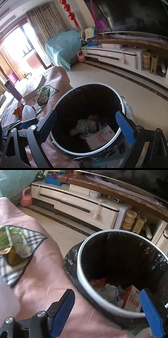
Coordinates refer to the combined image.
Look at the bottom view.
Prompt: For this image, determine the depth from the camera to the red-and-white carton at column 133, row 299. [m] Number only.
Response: 0.260

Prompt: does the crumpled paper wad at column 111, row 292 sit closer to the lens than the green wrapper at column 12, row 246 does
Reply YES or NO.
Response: NO

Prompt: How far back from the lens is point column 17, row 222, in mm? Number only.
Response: 288

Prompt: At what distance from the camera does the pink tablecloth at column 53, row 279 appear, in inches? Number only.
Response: 7.2

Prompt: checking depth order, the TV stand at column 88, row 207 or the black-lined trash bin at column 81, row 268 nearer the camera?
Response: black-lined trash bin

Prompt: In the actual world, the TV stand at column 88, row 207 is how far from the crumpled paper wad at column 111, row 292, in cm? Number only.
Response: 91.5

